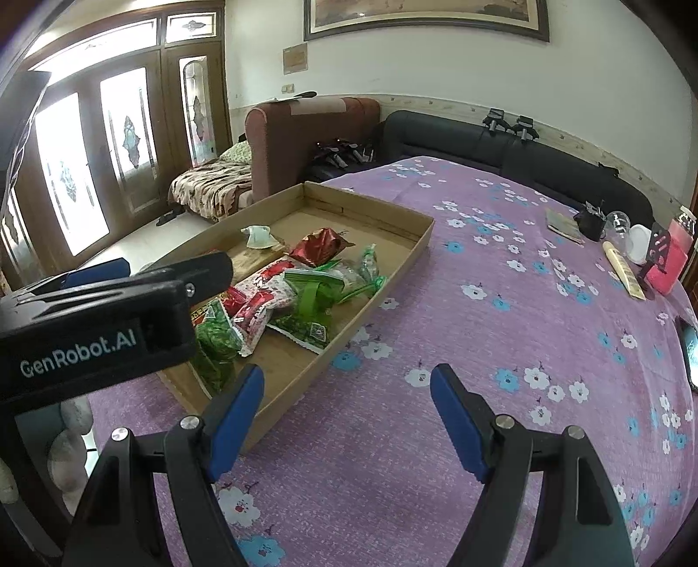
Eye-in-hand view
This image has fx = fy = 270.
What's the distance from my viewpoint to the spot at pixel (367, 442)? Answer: 146 mm
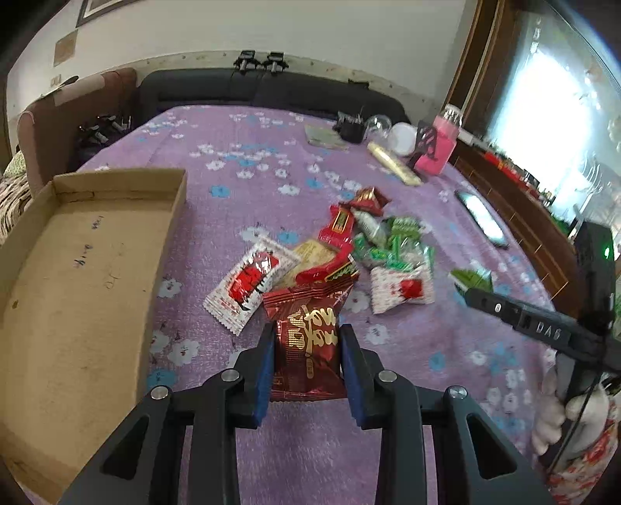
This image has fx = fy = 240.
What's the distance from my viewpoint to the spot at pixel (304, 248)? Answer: 211 mm
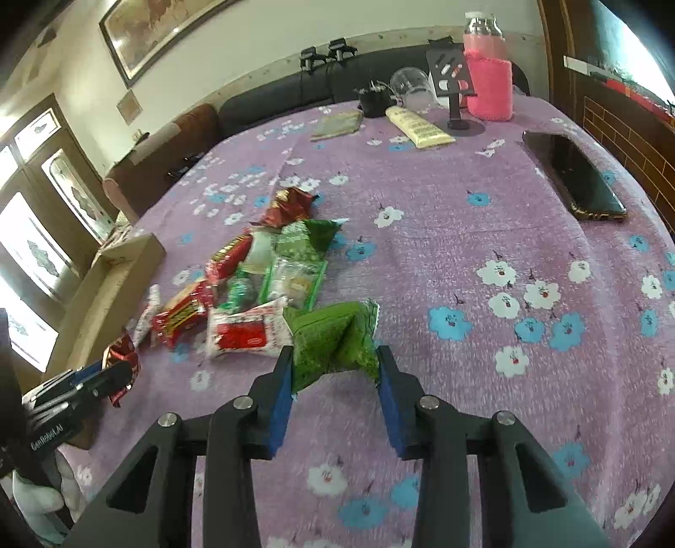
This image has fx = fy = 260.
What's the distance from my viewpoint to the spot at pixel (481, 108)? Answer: 277 mm
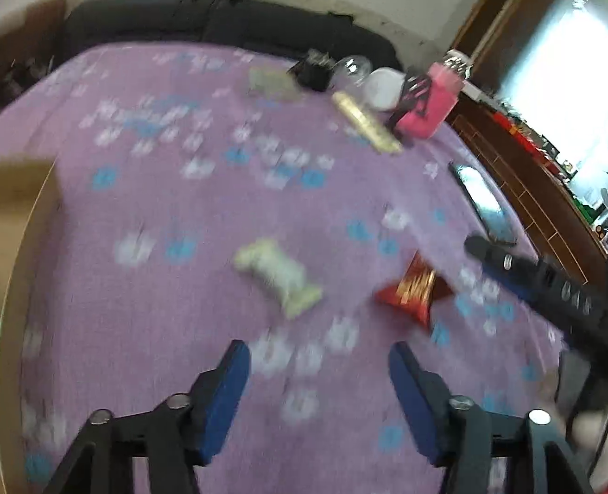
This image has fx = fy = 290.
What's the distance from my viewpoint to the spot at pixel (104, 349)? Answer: 120 mm
